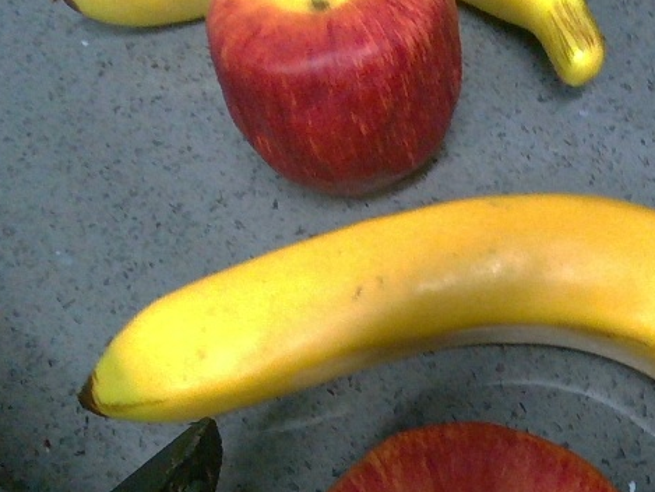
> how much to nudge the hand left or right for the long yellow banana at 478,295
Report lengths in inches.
Something like 0.4 inches right.
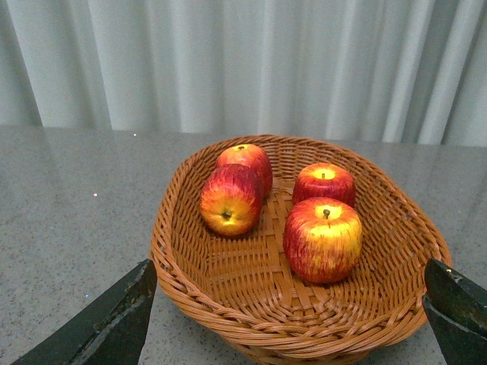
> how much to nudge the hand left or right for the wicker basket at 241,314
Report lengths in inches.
Something like 0.7 inches left.
